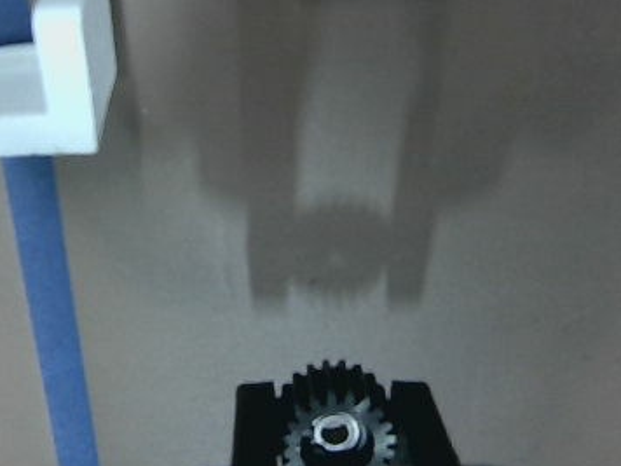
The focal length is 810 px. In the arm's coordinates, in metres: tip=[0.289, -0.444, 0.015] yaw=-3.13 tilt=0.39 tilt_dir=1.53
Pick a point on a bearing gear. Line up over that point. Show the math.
Bearing gear: pixel (332, 440)
Where the gripper would land: (332, 432)
Offset right in the picture ≈ 0.000 m
Offset up in the picture ≈ 0.002 m
Picture right, in the arm's axes = (cos(yaw), sin(yaw)) = (cos(-3.13), sin(-3.13)) = (-1.000, -0.012)
Picture up, in the arm's axes = (-sin(yaw), cos(yaw)) = (0.012, -1.000)
Move = offset right · picture right + offset up · picture up = 0.000 · (-1.000, -0.012) + 0.002 · (0.012, -1.000) = (0.000, -0.002) m
New position = tip + move = (0.289, -0.444) + (0.000, -0.002) = (0.289, -0.446) m
Distance to move = √(0.000² + (-0.002)²) = 0.002 m
Lined up already (within 0.02 m)? 0.002 < 0.02, so yes
